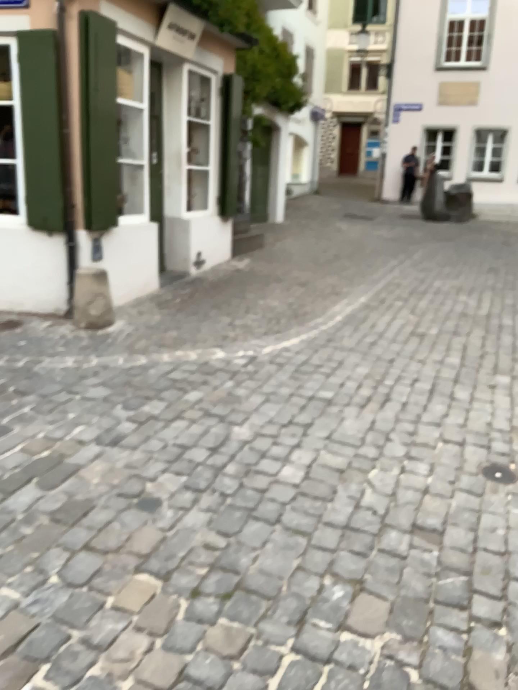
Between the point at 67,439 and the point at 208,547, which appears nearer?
the point at 208,547

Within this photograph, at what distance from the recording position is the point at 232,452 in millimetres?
2963

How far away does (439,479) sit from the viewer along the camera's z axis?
110 inches

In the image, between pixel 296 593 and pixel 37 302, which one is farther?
pixel 37 302

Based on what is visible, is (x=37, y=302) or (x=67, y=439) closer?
(x=67, y=439)

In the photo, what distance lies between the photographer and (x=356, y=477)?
279 cm

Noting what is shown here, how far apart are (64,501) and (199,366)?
5.53 feet

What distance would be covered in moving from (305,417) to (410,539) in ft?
3.73

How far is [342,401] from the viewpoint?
364 cm

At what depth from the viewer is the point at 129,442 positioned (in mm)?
3025

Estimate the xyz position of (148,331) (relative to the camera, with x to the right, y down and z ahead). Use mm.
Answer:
(-911, -93, 4738)

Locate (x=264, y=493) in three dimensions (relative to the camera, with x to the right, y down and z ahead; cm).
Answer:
(2, 68, 262)

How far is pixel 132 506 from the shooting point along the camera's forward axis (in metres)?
2.50

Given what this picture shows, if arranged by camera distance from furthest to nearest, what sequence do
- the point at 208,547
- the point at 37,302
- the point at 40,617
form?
the point at 37,302 > the point at 208,547 > the point at 40,617

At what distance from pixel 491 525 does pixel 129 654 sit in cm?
157

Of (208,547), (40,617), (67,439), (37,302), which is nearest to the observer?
(40,617)

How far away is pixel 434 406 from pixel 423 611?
1780mm

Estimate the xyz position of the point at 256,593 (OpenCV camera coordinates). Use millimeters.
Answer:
(-13, 885, 2055)

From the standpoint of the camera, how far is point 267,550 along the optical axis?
7.46 feet

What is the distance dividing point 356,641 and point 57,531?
1.23 meters

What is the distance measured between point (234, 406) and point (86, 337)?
1.67m

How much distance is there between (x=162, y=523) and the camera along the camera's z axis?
2400 mm

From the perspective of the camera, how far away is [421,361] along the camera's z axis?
4461 millimetres
